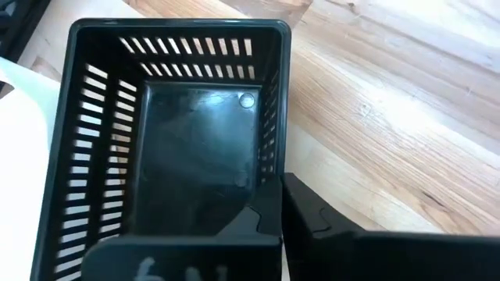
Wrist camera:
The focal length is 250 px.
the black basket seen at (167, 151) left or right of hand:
left
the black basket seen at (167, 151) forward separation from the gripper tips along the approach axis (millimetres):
66
